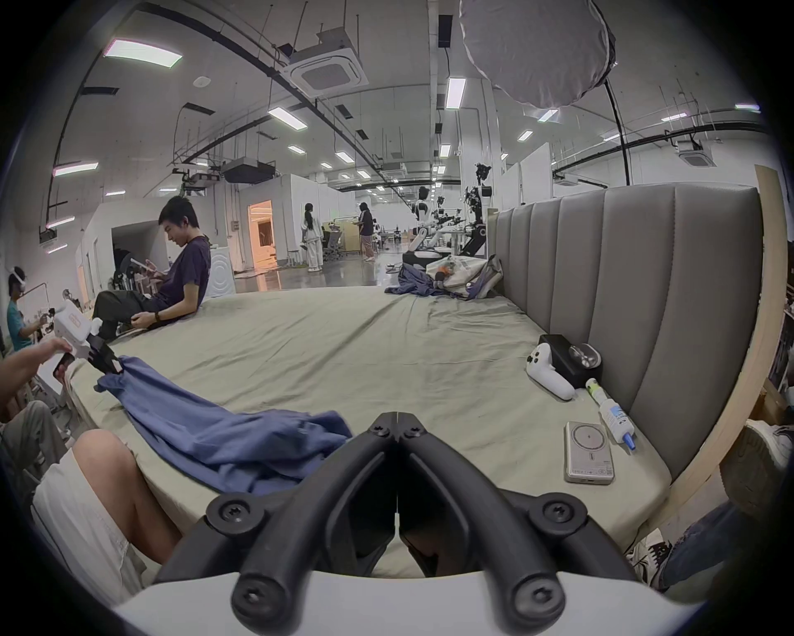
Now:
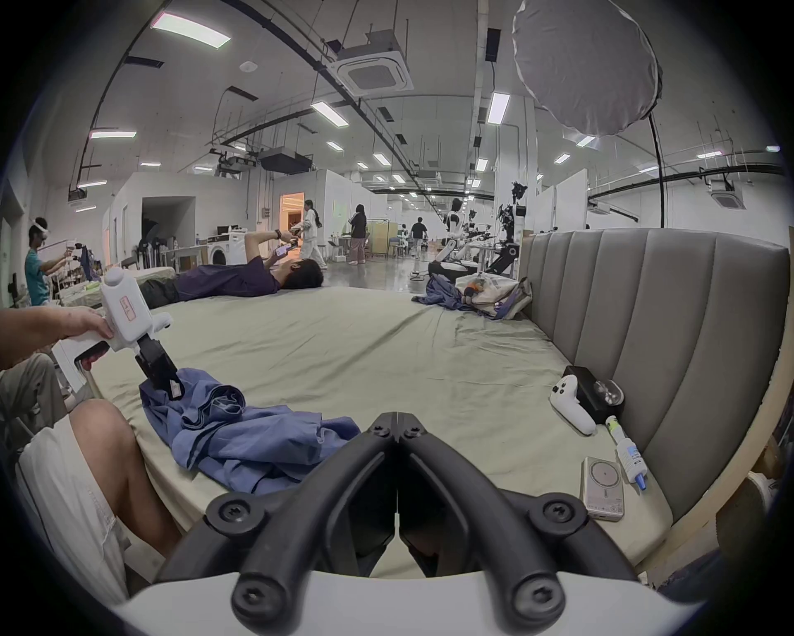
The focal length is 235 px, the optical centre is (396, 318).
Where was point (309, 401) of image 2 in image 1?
[288, 401]
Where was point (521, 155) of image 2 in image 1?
[483, 136]
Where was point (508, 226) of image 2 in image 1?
[476, 208]
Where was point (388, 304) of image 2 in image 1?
[361, 298]
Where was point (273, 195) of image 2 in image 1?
[241, 207]
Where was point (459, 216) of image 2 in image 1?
[428, 204]
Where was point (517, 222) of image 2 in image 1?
[484, 203]
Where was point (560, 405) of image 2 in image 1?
[536, 374]
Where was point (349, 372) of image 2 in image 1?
[325, 368]
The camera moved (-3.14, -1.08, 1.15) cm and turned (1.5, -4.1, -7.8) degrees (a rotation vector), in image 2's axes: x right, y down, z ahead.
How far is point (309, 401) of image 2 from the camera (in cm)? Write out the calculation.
Same point in image 1: (288, 401)
Lens distortion: too large to triangulate
Estimated depth ≈ 35.7 cm
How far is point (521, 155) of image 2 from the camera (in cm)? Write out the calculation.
Same point in image 1: (483, 136)
Lens distortion: too large to triangulate
Estimated depth ≈ 456.4 cm
